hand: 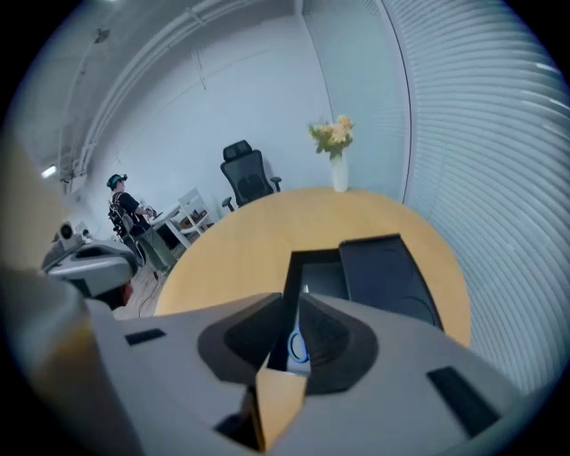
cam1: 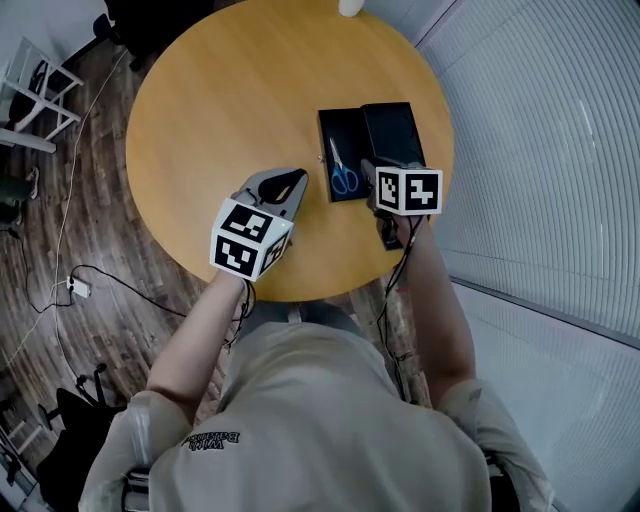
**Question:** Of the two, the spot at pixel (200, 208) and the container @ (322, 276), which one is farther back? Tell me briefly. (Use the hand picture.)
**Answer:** The spot at pixel (200, 208) is farther.

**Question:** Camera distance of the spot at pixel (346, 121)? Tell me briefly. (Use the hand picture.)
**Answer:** I'd say 41 centimetres.

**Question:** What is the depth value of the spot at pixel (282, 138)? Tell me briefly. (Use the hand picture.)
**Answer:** Roughly 153 centimetres from the viewpoint.

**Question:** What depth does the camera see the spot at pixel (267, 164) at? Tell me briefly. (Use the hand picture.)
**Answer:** Depth: 175 centimetres.

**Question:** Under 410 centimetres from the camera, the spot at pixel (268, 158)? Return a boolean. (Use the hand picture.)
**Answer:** true

